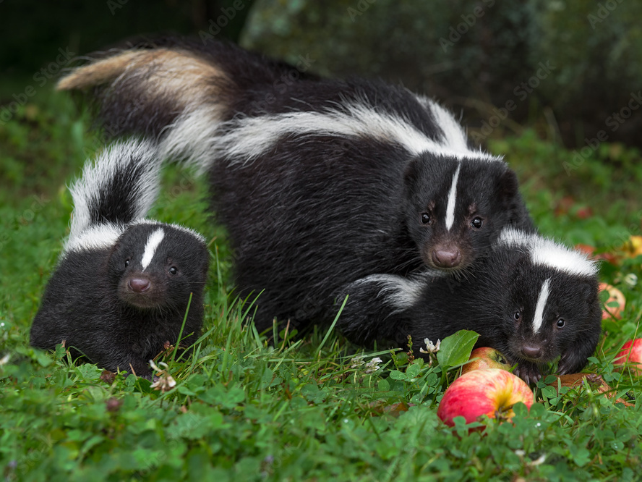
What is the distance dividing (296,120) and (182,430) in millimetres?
2243

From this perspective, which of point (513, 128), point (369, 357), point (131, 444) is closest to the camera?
point (131, 444)

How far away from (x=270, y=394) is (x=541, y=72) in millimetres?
5844

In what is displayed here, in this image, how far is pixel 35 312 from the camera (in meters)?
4.26

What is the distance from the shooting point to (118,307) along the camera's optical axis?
11.9ft

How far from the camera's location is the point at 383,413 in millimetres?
3175

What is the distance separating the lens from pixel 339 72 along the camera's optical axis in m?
7.88

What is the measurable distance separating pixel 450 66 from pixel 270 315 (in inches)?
179

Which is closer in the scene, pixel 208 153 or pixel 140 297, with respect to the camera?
pixel 140 297

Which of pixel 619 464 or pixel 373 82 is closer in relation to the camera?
pixel 619 464

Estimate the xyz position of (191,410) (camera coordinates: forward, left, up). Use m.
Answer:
(2.83, 0.51, -0.67)

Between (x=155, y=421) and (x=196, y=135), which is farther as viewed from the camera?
(x=196, y=135)

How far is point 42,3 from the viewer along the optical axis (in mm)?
9116

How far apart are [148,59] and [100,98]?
0.43 meters

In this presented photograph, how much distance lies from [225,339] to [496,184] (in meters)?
1.71

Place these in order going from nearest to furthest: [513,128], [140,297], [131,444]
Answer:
[131,444] < [140,297] < [513,128]

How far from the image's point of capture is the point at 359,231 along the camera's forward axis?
415cm

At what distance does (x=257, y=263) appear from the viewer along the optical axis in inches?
173

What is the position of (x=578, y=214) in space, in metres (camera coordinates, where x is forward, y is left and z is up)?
(6.85, -2.45, 0.25)

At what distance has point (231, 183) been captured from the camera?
4.53m

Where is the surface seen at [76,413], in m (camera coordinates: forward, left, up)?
(2.74, 0.94, -0.66)

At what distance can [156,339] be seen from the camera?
371 centimetres

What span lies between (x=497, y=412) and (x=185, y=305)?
66.0 inches
